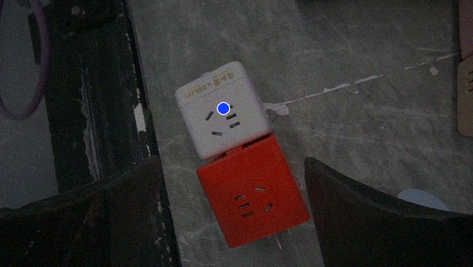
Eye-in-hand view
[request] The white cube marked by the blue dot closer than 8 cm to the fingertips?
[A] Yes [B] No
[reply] A
